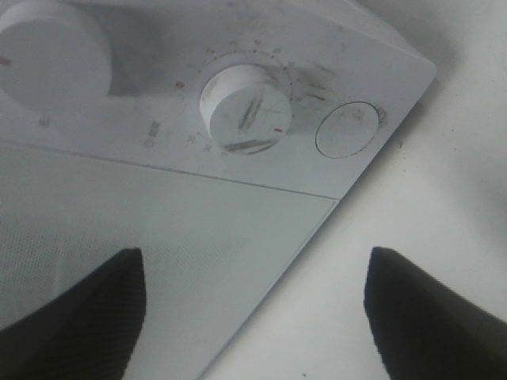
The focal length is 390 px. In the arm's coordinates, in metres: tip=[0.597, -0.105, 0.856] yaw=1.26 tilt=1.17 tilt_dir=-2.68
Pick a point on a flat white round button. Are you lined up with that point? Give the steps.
Flat white round button: pixel (348, 131)
Where the gripper would land if lowered vertically: (477, 294)
Gap right in the picture: about -0.023 m
Gap up in the picture: about 0.080 m
Picture right, in the arm's axes = (cos(yaw), sin(yaw)) = (cos(1.26), sin(1.26)) = (0.306, 0.952)
Picture up, in the arm's axes = (-sin(yaw), cos(yaw)) = (-0.952, 0.306)
Move = gap right * picture right + gap up * picture up = -0.023 * (0.306, 0.952) + 0.080 * (-0.952, 0.306) = (-0.083, 0.003) m
Target = tip + move = (0.597, -0.105) + (-0.083, 0.003) = (0.514, -0.102) m
Length of the move = sqrt((-0.083)^2 + 0.003^2) = 0.083 m
Lined up (within 0.02 m)? 0.083 >= 0.02, so no
